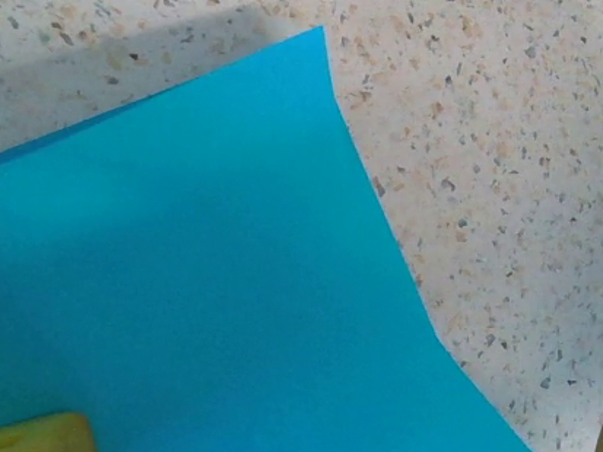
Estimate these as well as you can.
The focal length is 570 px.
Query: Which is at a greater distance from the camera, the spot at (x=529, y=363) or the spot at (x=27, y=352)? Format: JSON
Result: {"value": "spot at (x=529, y=363)"}
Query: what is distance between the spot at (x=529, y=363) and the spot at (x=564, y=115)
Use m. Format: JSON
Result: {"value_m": 0.075}
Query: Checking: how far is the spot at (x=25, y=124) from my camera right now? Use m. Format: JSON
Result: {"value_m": 0.097}
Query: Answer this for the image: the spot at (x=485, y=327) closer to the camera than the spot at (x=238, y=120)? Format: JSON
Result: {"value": false}
